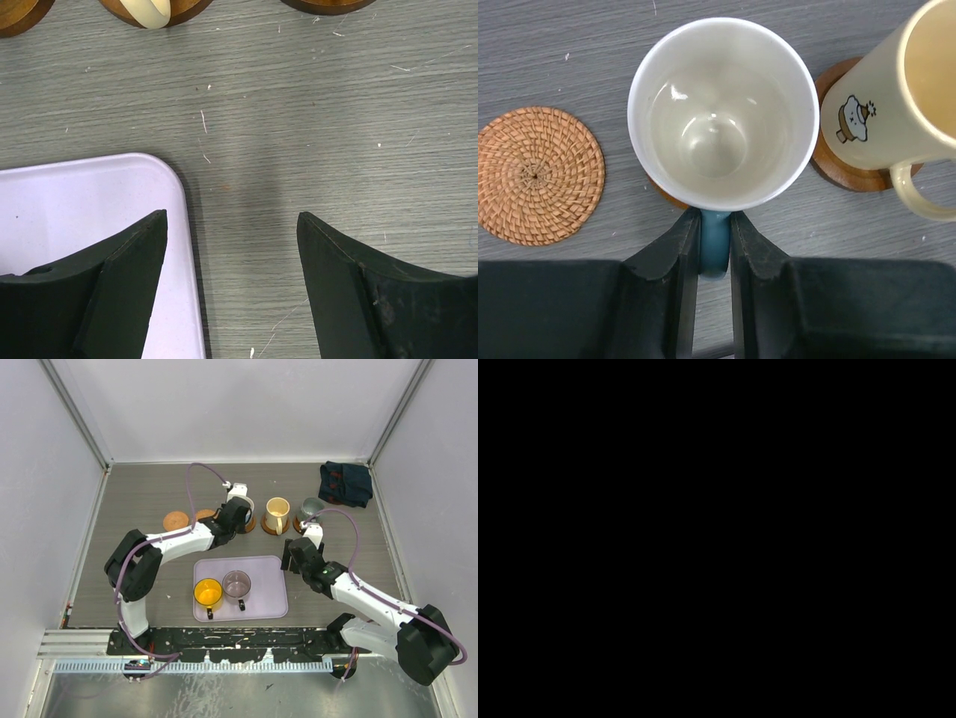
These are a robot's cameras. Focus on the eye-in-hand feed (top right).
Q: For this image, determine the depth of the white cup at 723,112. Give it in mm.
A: Around 160 mm.
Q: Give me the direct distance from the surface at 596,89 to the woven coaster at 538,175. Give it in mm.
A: My estimate is 81 mm.
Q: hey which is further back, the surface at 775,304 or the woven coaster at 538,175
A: The woven coaster at 538,175 is farther.
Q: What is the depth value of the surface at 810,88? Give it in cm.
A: I'd estimate 12.1 cm.
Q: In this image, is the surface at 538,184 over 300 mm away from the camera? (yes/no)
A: No.
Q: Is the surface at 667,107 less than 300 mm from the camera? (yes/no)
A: Yes.
